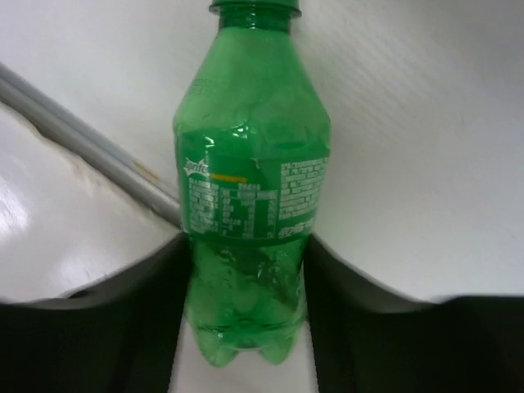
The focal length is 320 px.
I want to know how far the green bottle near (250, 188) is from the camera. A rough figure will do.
The image puts the green bottle near (250, 188) at a depth of 10 cm.
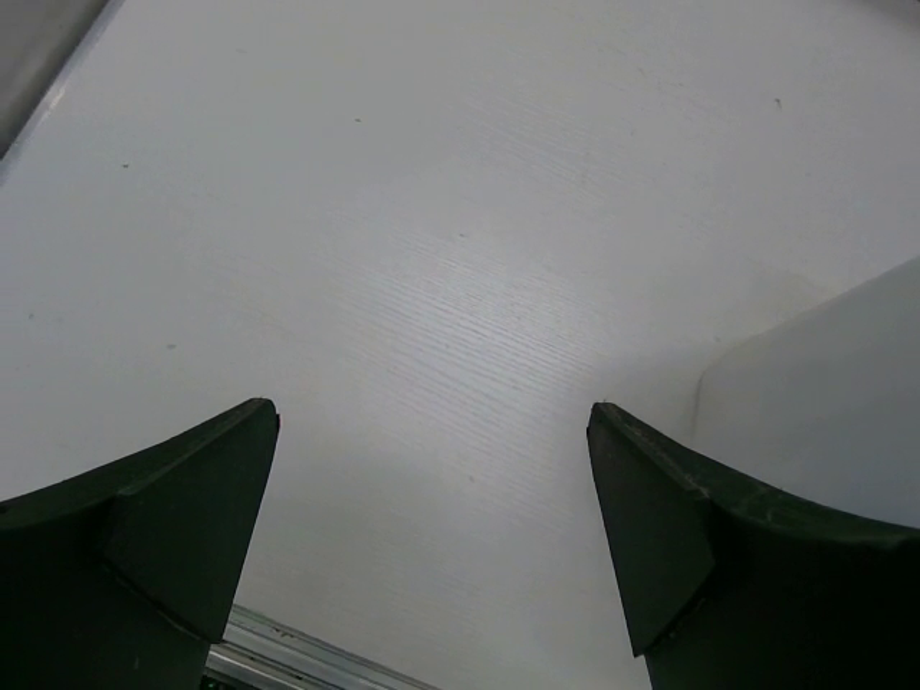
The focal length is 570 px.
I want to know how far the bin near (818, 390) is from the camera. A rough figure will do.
The image puts the bin near (818, 390) at a depth of 28 cm.
